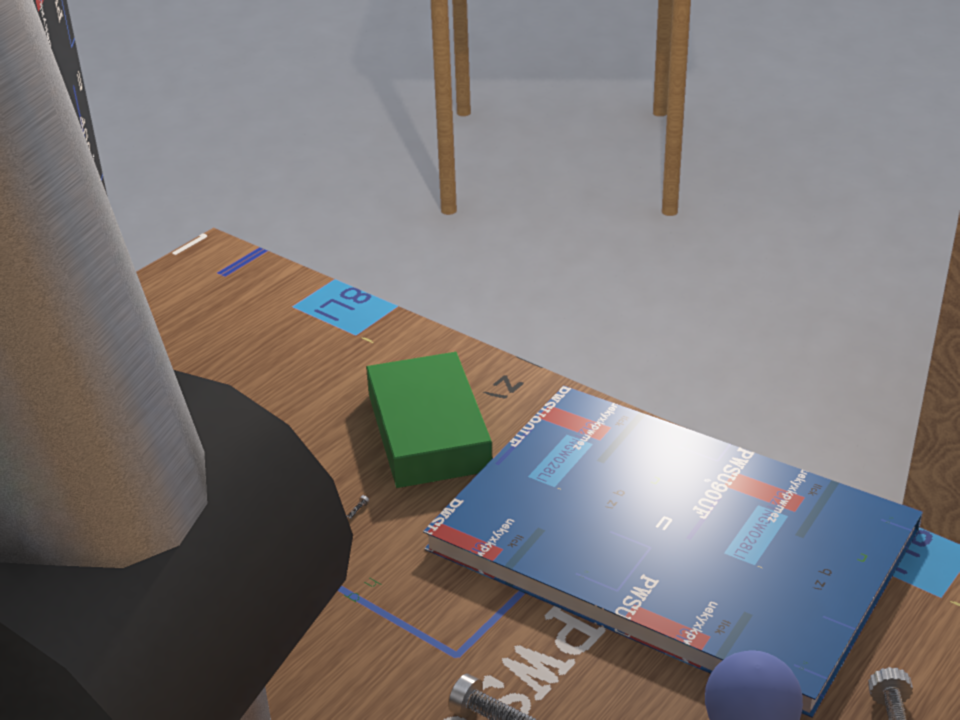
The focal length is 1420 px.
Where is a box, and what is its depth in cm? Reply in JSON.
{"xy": [428, 419], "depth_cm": 79.9}
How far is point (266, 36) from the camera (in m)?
3.093
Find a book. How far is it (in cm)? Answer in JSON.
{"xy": [678, 539], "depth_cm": 72.7}
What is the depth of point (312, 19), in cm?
316.4
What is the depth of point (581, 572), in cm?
71.0
